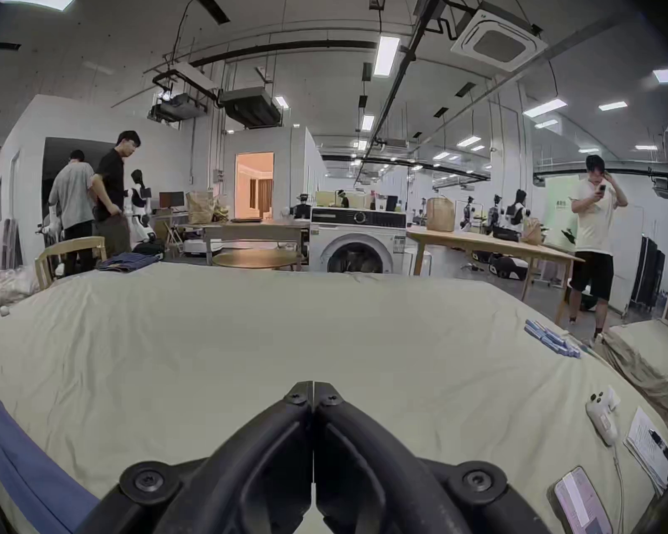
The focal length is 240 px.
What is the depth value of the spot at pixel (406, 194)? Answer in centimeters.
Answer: ~735.3 centimeters
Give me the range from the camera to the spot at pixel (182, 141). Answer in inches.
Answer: ~188.4 inches
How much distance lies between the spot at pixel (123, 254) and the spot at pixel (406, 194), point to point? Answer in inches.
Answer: ~301.3 inches
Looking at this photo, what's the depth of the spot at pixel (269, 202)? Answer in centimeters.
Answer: ~656.1 centimeters
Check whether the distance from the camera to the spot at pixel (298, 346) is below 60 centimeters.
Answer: yes
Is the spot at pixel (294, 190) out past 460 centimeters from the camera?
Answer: yes
